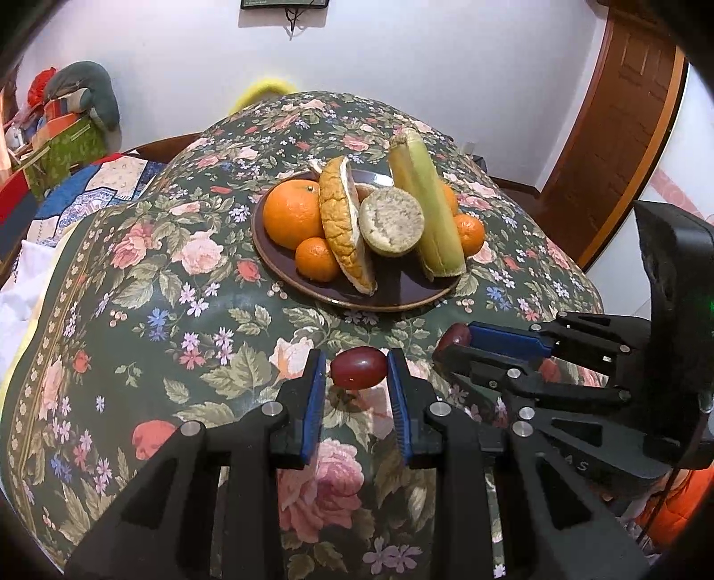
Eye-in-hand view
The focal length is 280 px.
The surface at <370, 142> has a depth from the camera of 42.6 centimeters.
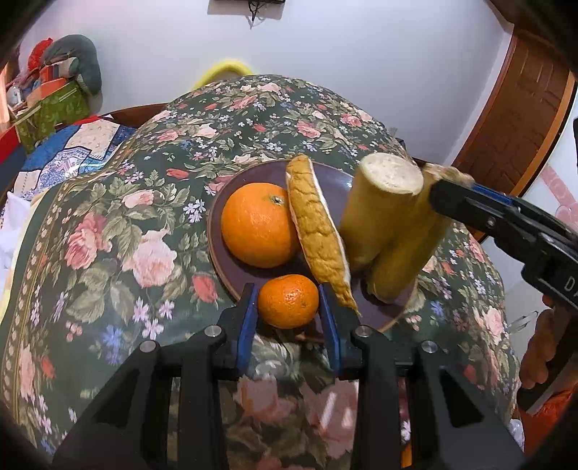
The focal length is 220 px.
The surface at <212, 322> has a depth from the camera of 12.9 centimeters.
